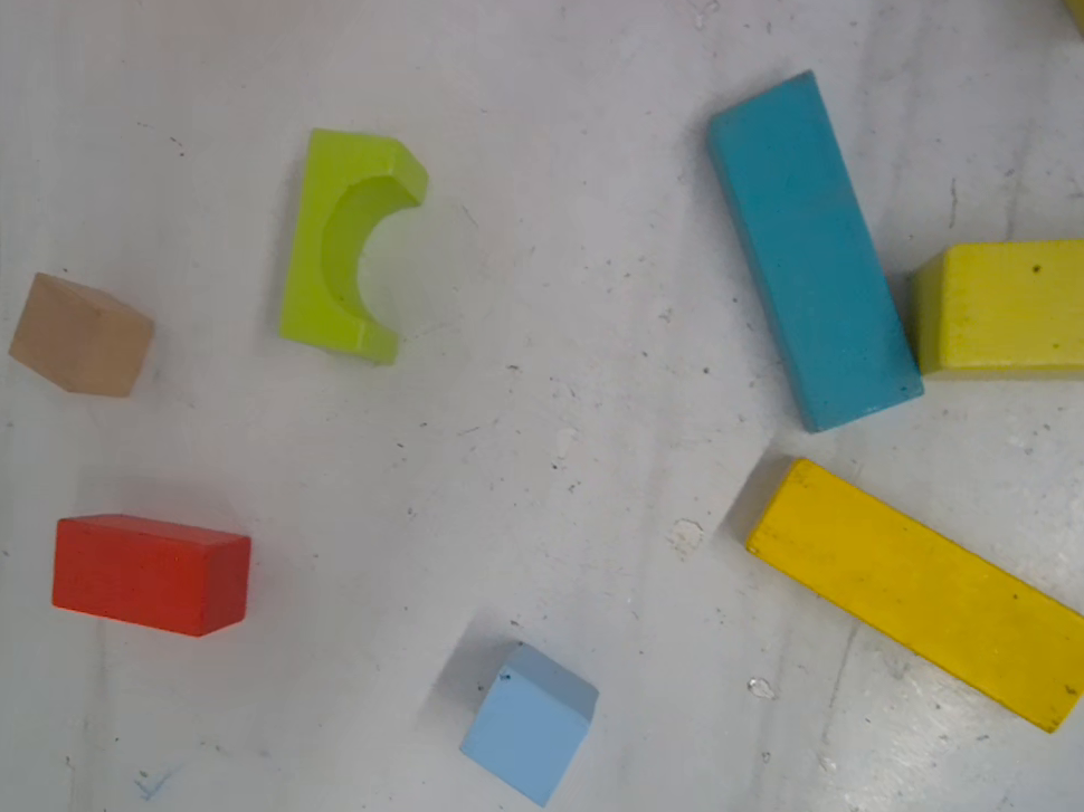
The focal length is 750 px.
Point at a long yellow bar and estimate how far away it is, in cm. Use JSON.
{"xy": [931, 592], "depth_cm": 20.5}
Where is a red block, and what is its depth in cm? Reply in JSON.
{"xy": [150, 573], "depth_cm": 24.7}
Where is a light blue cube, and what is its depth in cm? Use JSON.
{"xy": [531, 724], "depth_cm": 21.8}
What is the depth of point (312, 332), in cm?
23.0
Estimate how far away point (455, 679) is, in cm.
25.4
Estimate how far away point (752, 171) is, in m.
0.210
